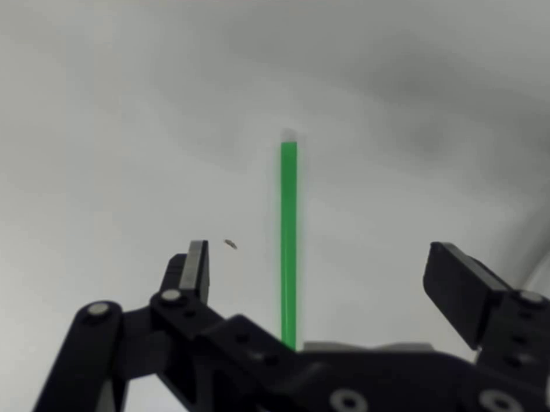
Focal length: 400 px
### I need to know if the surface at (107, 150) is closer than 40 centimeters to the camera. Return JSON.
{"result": true}

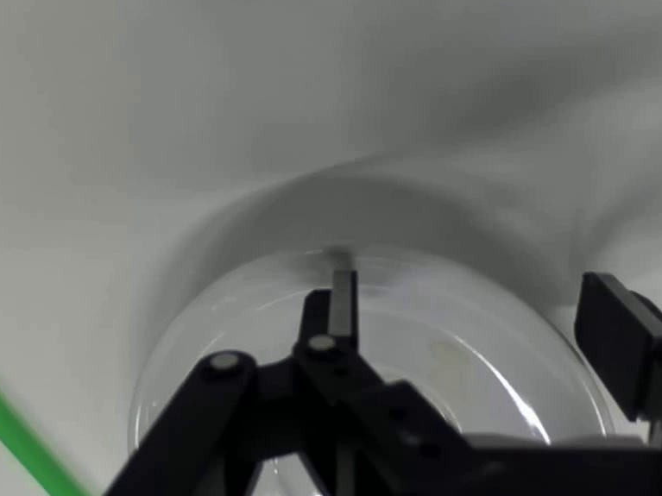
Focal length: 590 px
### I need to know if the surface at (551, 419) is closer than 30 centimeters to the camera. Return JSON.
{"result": true}

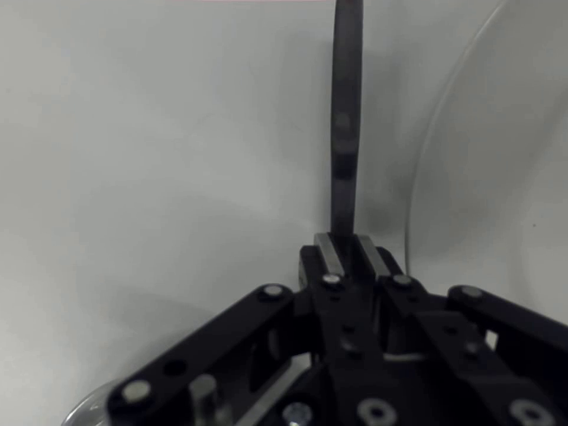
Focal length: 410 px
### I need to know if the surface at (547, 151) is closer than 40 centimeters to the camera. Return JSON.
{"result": true}

